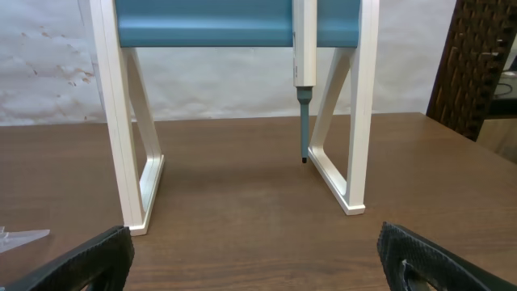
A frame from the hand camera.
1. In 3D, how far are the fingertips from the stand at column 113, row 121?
0.238 m in a straight line.
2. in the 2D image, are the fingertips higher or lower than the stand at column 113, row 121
In the 2D image, the fingertips appear lower than the stand at column 113, row 121.
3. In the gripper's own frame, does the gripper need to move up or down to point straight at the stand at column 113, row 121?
It's down in the gripper's frame.
